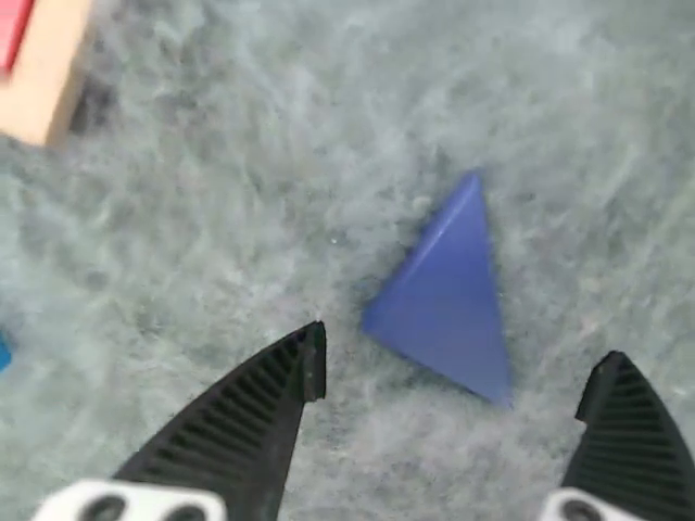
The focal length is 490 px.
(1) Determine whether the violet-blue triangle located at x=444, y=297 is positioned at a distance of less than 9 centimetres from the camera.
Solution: nope
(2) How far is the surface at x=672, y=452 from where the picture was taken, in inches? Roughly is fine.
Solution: About 3 inches from the camera.
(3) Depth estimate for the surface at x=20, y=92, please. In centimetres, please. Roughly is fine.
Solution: I'd estimate 10 centimetres.
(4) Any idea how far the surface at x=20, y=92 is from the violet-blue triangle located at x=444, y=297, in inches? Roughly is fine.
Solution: approx 4 inches
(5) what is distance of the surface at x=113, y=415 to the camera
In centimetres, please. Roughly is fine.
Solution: Roughly 14 centimetres from the viewpoint.
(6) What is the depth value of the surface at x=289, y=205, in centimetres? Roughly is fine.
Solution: Approximately 12 centimetres.
